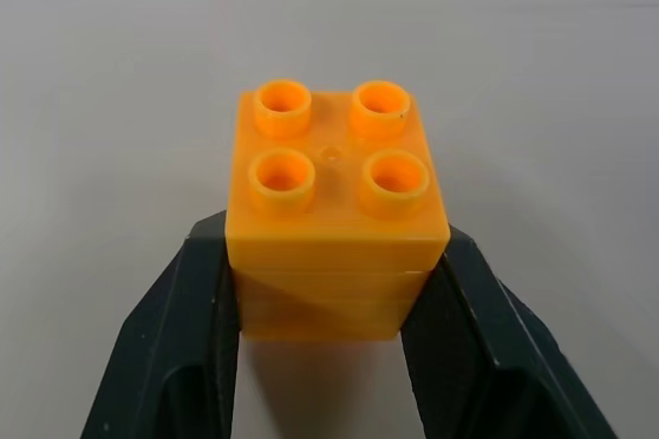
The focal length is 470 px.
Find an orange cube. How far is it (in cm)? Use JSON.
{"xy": [338, 233], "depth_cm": 6.8}
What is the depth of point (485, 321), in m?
0.062
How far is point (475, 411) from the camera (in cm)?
6.2
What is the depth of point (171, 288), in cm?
6.6
